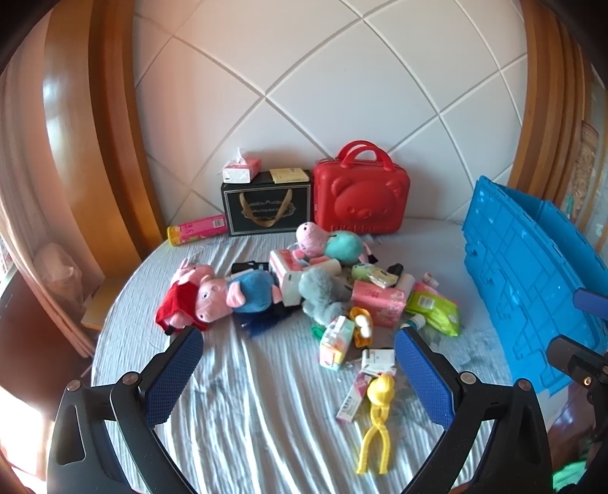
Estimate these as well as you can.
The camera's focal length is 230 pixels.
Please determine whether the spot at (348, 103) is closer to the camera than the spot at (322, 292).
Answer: No.
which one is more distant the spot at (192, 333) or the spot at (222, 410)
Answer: I'd go with the spot at (222, 410).
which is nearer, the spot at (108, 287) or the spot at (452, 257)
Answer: Should be the spot at (452, 257).
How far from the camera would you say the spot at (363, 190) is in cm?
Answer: Estimated at 64.1 centimeters.
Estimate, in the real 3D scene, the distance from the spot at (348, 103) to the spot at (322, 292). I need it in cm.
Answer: That's roughly 59.7 centimeters.
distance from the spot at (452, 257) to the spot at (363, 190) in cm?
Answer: Roughly 40.5 centimeters in a straight line.
